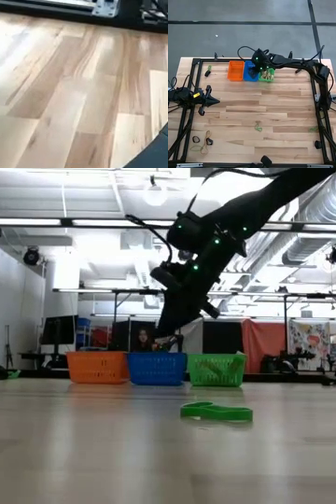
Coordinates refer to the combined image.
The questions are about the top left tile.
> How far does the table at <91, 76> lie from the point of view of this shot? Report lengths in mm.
534 millimeters
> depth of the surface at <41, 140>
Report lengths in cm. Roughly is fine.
39 centimeters
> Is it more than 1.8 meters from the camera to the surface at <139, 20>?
no
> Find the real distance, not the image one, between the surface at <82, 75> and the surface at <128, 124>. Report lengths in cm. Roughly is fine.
14 centimeters
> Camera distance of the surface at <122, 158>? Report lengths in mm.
367 millimeters
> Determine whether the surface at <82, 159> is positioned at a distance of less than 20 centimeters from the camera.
no
